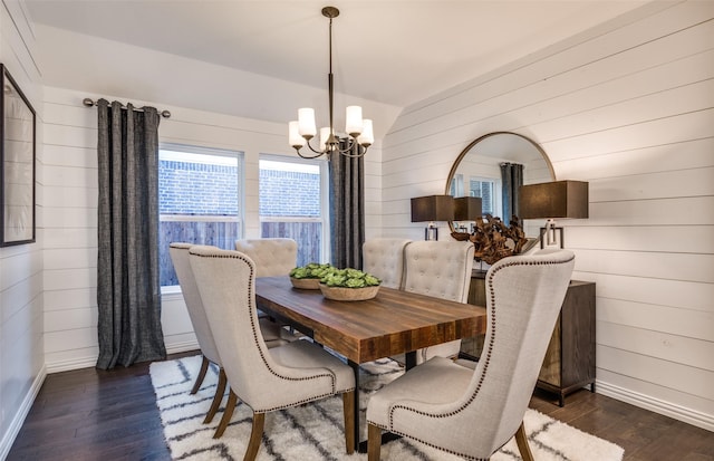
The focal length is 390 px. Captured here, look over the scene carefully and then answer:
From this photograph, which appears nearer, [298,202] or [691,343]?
[691,343]

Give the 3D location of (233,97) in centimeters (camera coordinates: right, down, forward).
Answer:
(-116, -125, 362)

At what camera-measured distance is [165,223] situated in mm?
3619

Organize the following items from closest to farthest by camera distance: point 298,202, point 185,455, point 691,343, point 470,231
point 185,455 < point 691,343 < point 470,231 < point 298,202

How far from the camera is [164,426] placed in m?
2.15

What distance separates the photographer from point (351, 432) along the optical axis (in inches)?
72.1

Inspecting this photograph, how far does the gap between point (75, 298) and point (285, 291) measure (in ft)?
6.50

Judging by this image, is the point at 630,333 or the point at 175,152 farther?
the point at 175,152

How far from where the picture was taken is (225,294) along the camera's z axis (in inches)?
61.2

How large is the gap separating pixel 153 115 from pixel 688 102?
381 centimetres

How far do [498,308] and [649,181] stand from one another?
1.91m

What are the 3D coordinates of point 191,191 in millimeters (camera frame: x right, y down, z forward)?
(-1612, -380, 3750)

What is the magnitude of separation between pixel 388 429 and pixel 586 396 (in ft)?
5.95

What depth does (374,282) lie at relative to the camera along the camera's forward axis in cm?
217

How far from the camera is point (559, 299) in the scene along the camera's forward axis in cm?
128

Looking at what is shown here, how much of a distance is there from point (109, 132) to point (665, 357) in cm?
427

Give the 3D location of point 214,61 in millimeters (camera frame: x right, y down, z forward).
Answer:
(-1195, -1415, 3238)

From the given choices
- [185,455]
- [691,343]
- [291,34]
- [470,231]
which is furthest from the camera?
[470,231]

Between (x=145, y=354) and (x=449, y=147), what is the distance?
10.9 feet

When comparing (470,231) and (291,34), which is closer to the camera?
(291,34)

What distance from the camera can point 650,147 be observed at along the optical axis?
2.39 m

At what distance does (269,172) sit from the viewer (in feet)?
13.7

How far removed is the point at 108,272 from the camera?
3.11 metres
